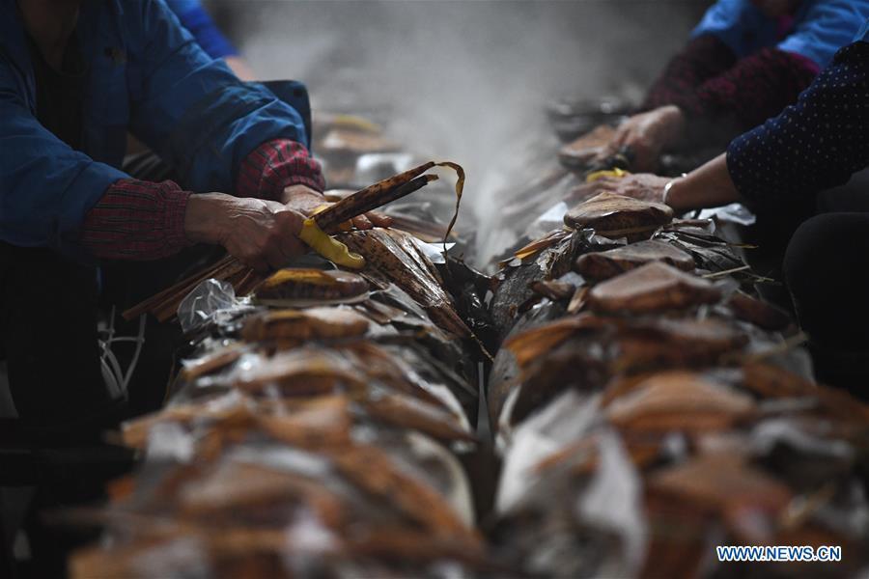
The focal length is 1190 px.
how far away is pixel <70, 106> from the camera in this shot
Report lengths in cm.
170.4

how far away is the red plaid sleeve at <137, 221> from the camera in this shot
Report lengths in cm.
149.0

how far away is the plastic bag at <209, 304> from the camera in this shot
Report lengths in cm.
142.8

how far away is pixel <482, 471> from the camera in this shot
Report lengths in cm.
119.2

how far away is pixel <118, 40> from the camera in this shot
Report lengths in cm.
172.8

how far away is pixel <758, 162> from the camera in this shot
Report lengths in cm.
165.3

